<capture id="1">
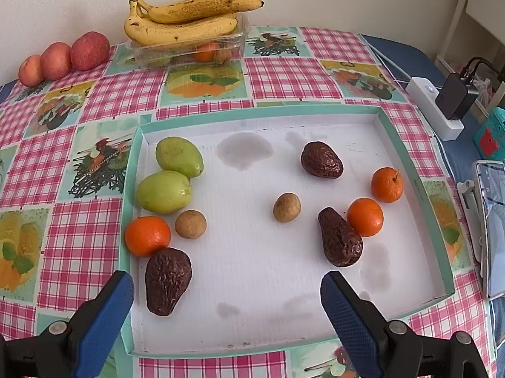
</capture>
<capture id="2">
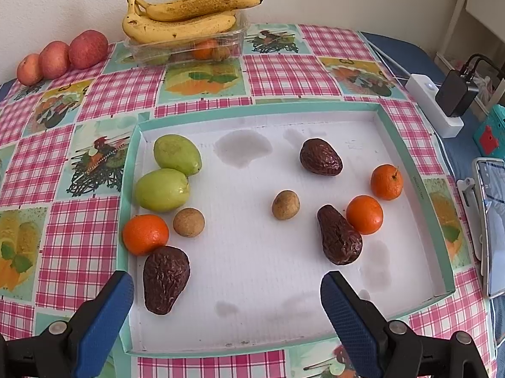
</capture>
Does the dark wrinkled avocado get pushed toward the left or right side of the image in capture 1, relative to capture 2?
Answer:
left
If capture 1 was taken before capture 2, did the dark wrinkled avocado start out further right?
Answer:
no
